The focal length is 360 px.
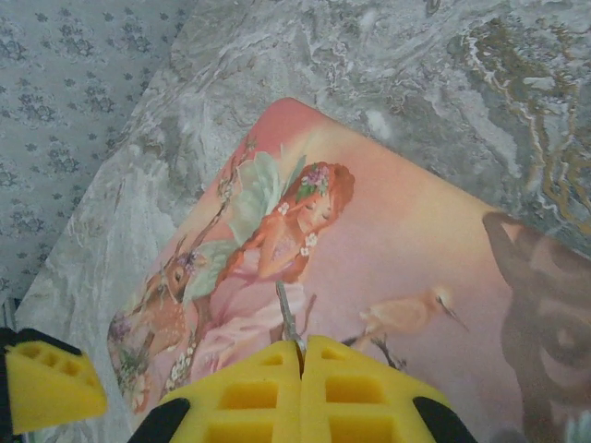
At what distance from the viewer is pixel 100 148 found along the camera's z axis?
0.609m

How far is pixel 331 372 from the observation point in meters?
0.073

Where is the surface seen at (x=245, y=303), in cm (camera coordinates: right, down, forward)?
(-2.3, 3.6, 16.0)

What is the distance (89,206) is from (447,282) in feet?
1.799

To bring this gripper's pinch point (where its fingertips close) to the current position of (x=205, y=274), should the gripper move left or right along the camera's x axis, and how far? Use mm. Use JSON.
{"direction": "left", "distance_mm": 47}

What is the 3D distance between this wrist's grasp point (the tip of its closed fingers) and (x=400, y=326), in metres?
0.040

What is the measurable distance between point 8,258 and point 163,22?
46.8 cm

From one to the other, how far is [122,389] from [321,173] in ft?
0.509

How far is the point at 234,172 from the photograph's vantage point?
0.642ft

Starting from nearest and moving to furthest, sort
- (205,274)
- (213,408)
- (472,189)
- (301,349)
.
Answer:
(213,408) → (301,349) → (205,274) → (472,189)

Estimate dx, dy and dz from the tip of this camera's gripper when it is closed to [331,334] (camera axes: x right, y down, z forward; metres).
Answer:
(0.012, 0.005, 0.037)

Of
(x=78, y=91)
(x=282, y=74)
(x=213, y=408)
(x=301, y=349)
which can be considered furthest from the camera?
(x=78, y=91)

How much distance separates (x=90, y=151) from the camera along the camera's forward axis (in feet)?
1.978

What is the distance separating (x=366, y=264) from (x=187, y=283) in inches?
3.93

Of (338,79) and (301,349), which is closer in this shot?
(301,349)

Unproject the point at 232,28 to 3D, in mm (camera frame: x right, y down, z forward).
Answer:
(-81, -244, 450)

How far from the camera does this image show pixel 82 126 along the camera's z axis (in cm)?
58.1

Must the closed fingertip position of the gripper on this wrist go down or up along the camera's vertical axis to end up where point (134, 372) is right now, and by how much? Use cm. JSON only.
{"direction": "down", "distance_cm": 4.5}

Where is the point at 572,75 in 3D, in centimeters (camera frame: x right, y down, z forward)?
(14.8, -7.9, 19.2)

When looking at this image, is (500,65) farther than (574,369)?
Yes

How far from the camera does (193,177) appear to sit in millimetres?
383

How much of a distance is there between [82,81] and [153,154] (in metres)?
0.223

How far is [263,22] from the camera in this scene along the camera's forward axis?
0.408 m

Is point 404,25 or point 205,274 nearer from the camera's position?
point 205,274

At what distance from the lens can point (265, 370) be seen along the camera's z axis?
0.243 feet

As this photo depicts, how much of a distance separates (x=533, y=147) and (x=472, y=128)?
0.117 feet

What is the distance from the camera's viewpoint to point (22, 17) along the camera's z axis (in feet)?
1.601
